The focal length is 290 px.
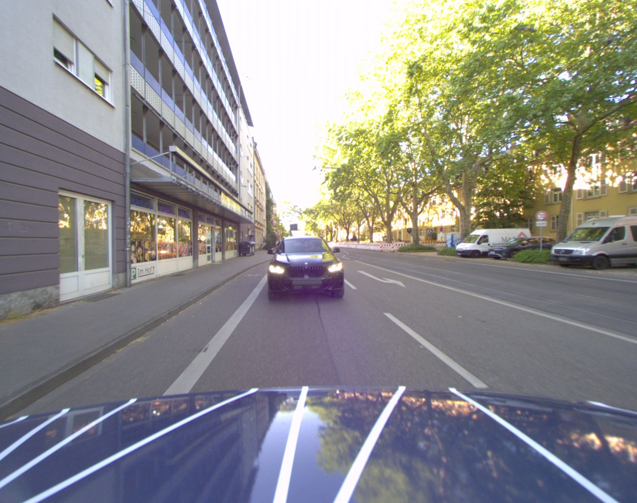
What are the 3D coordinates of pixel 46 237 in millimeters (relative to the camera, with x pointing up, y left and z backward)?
(287, 5397, -5412)

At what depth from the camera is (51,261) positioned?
554 centimetres

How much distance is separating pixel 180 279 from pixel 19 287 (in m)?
6.20

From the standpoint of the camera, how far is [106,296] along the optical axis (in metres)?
7.32

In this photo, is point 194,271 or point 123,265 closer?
point 123,265

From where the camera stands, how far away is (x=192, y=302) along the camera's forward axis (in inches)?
289

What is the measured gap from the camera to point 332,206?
231 feet

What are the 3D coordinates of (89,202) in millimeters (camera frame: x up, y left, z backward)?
(1205, 5606, -6699)

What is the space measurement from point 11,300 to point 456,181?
46254 millimetres

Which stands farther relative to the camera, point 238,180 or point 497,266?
point 238,180

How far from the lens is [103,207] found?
730cm

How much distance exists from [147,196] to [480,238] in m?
23.5

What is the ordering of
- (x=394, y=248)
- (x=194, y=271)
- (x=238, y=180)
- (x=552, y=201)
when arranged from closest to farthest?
1. (x=194, y=271)
2. (x=238, y=180)
3. (x=552, y=201)
4. (x=394, y=248)

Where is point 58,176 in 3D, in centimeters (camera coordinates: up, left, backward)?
(157, 542, -567)

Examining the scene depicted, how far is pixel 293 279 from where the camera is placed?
679 centimetres

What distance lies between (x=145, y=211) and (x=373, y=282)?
9496mm

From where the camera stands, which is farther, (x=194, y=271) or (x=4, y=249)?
(x=194, y=271)

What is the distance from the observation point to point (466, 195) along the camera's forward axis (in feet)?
90.4

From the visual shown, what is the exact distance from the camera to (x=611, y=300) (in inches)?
295

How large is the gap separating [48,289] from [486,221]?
37.9 meters

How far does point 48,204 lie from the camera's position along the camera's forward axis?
543 centimetres

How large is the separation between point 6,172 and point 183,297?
4389 millimetres

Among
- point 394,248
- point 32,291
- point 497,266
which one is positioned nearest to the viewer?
point 32,291
